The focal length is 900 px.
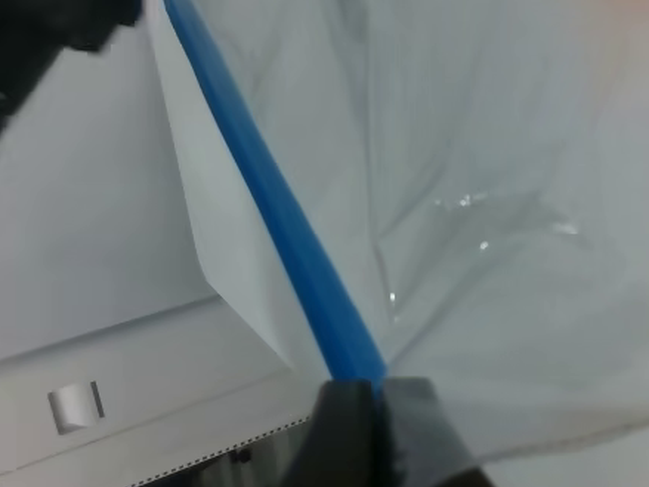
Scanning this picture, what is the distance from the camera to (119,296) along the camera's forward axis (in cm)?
87.8

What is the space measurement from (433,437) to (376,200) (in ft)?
1.008

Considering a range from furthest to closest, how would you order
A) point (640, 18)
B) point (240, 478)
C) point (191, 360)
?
point (240, 478) → point (191, 360) → point (640, 18)

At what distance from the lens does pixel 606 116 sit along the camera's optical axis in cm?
26.5

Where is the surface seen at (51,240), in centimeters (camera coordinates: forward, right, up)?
(82.4, -24.6, 0.3)

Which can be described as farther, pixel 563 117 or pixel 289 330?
pixel 289 330

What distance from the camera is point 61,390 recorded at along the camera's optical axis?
1.335m

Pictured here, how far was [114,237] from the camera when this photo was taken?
0.847 meters

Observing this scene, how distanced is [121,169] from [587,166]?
60.3 centimetres

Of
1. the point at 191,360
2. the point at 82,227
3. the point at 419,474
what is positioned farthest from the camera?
the point at 191,360

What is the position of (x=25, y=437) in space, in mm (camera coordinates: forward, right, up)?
(1341, -432, -280)

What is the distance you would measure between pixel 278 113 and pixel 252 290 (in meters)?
0.223

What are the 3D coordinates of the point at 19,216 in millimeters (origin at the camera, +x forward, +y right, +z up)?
(803, -267, 24)

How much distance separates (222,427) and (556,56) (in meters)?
1.250

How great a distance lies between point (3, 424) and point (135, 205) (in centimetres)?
62.9

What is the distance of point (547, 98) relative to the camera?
0.286m

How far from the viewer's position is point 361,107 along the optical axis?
0.396 m

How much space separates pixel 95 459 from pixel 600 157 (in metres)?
1.249

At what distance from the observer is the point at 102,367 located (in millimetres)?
1344

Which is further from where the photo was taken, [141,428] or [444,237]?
[141,428]

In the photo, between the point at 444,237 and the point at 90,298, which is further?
the point at 90,298

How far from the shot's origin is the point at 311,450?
9.7 centimetres

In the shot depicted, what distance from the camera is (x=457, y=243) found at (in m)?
0.354
